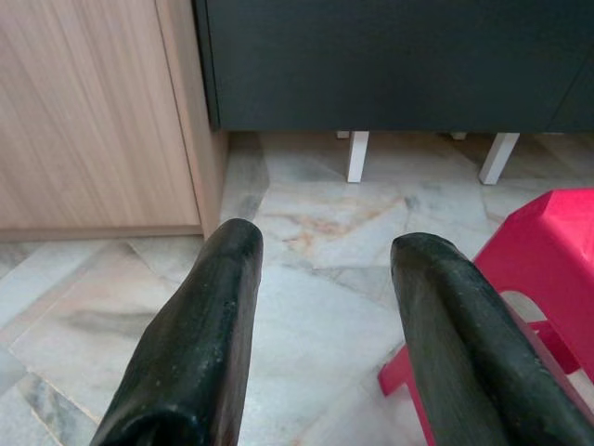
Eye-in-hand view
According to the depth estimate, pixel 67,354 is 0.685 metres from the camera.
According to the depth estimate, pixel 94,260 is 0.839 metres from the camera.
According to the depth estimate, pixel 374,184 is 1.082 metres from the camera.
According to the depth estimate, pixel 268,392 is 0.652 metres from the camera.
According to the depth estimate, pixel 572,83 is 0.808 metres from the camera.
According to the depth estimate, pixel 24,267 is 0.819 metres from the camera.
